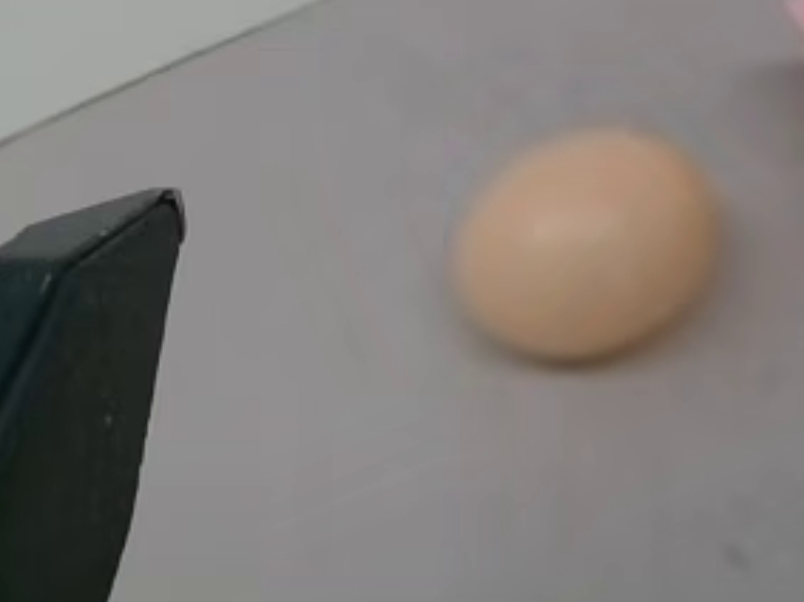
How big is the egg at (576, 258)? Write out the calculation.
Actual size: about 4.6 cm
Edges: (496, 338), (681, 154)
Apparent size = sqrt((681 - 496)^2 + (338 - 154)^2) = 261 px
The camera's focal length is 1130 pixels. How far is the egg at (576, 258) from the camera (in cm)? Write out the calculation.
Distance from the camera = focal length * actual size / apparent size = 1130 * 4.6 / 261 = 19.9 cm
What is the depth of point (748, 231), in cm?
22.0
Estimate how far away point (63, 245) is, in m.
0.081
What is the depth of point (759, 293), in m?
0.211
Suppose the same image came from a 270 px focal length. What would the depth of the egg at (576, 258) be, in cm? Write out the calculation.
Distance from the camera = focal length * actual size / apparent size = 270 * 4.6 / 261 = 4.8 cm
